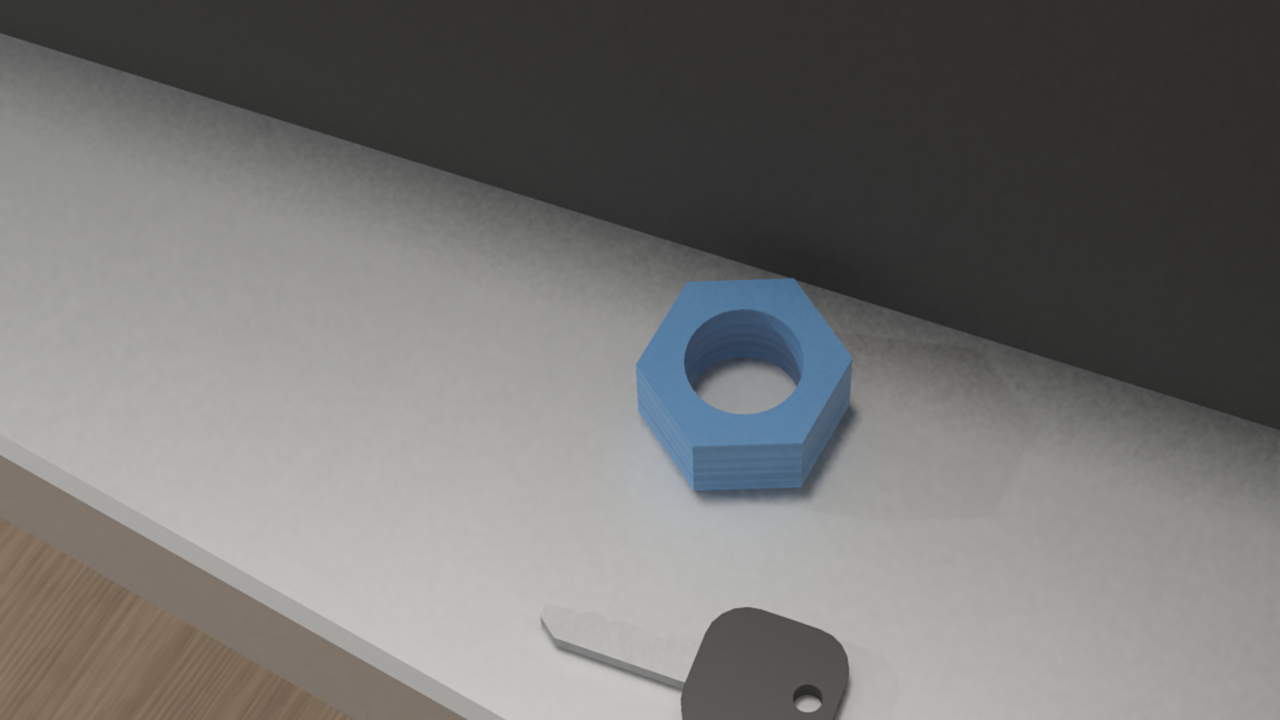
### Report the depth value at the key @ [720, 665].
448 millimeters.

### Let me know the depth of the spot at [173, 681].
1460 millimeters.

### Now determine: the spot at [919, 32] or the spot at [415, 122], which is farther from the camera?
The spot at [415, 122].

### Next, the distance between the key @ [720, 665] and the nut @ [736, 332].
49 millimeters.

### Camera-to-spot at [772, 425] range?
454 millimeters.

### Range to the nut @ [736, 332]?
469 millimeters.

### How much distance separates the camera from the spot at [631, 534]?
462 millimeters.

